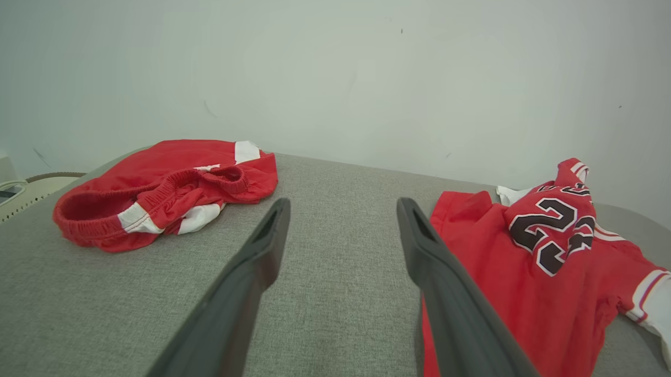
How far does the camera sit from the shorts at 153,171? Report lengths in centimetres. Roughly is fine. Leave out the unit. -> 30
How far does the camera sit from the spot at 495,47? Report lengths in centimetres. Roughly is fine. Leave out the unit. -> 53
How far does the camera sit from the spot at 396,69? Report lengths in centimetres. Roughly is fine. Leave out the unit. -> 55
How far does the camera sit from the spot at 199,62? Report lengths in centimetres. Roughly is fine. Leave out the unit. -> 54
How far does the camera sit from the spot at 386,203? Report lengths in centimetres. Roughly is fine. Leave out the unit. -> 35
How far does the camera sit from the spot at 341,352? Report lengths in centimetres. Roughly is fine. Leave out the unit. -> 19
